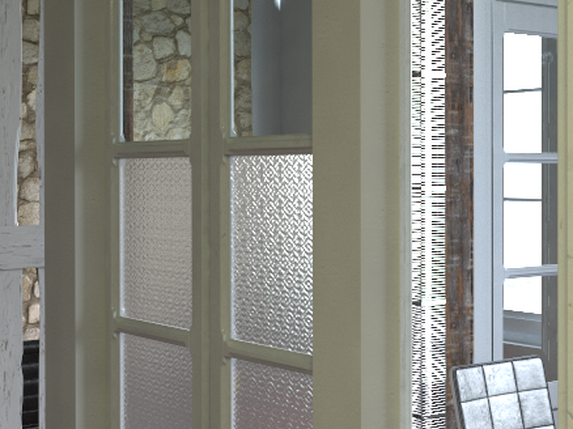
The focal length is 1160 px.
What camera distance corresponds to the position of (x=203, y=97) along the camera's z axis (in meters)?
2.55

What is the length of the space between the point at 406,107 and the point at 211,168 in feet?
2.04

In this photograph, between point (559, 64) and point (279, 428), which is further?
point (279, 428)

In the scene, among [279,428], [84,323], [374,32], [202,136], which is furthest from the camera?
[84,323]

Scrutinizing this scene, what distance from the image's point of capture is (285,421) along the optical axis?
234 cm

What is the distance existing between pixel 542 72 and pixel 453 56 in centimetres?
49

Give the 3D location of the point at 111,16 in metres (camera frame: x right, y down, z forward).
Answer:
(-0.43, -0.49, 2.88)

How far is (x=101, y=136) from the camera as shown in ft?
9.55

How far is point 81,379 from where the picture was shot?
2903 mm

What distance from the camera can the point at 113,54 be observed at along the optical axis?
9.47 feet

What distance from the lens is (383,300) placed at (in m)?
2.02

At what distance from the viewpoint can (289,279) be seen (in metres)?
2.32

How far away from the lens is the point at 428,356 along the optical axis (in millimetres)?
4022

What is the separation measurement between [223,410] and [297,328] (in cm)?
33

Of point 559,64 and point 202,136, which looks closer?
point 559,64

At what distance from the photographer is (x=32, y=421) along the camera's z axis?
3.71 m

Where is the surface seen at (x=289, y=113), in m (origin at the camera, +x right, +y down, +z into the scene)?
(0.01, -0.20, 2.30)

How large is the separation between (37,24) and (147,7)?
373 centimetres

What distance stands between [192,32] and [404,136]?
2.41 feet

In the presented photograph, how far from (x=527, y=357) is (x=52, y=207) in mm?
1756

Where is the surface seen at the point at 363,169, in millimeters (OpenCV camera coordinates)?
(132, -78, 1980)

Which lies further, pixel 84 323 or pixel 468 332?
pixel 468 332

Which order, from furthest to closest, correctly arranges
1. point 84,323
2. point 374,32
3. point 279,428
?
point 84,323 > point 279,428 > point 374,32
